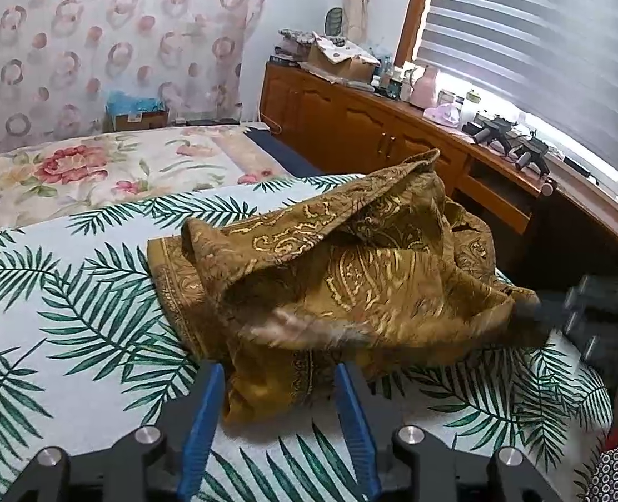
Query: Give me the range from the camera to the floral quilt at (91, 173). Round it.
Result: Depth: 0.89 meters.
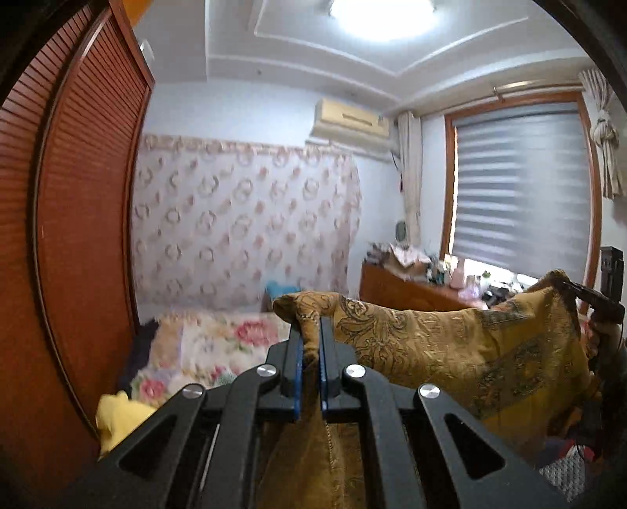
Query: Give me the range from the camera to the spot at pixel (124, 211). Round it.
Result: Depth: 0.89 meters.
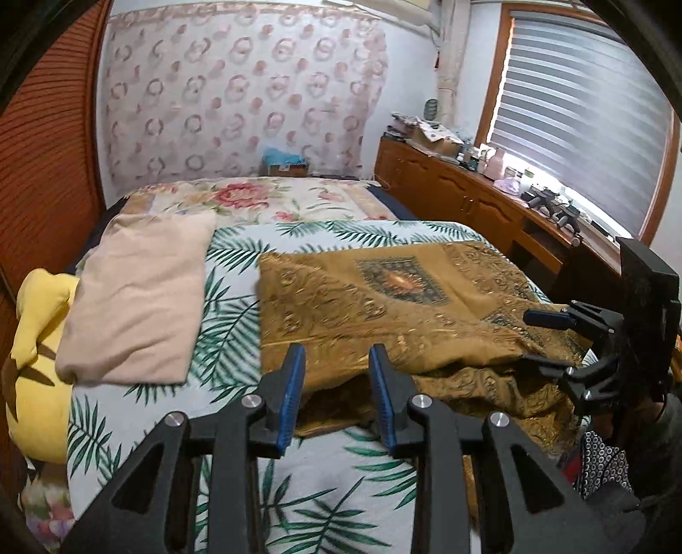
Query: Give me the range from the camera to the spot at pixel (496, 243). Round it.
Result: Depth: 1.27 meters.
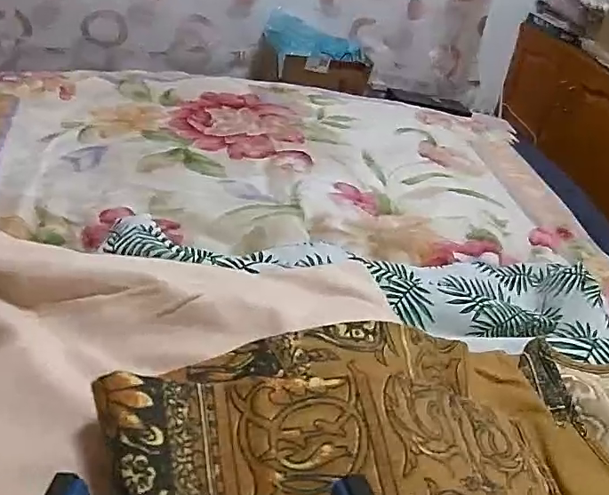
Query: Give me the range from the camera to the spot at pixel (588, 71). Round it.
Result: Depth: 1.70 meters.
